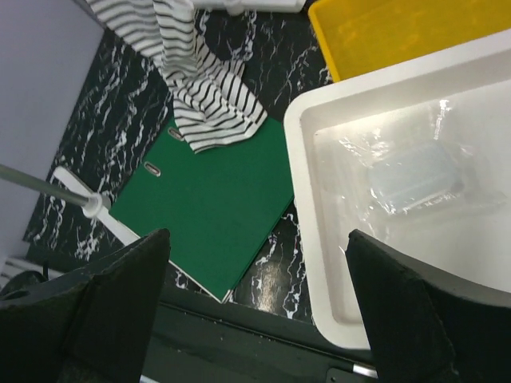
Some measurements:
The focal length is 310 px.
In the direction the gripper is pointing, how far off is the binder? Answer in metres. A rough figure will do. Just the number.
0.27
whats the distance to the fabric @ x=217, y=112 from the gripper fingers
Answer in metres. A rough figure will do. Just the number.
0.45
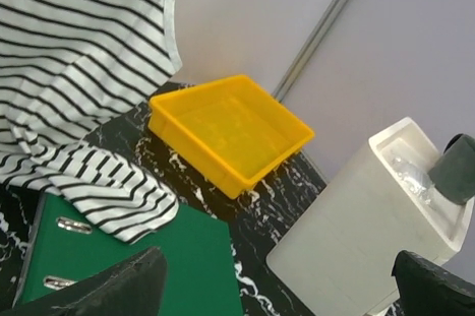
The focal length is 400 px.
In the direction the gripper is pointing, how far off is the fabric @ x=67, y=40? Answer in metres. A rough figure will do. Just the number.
0.35
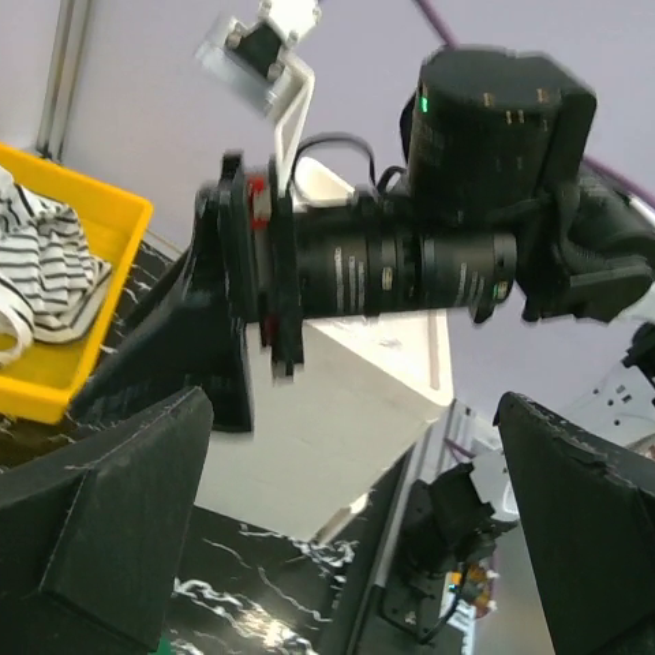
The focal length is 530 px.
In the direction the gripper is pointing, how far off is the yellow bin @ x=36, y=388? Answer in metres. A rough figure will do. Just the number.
0.19
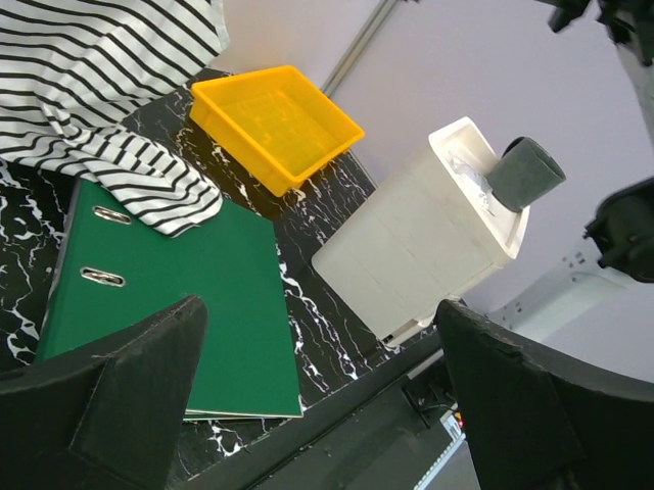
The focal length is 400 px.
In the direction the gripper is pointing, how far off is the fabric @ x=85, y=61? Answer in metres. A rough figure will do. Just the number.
0.33
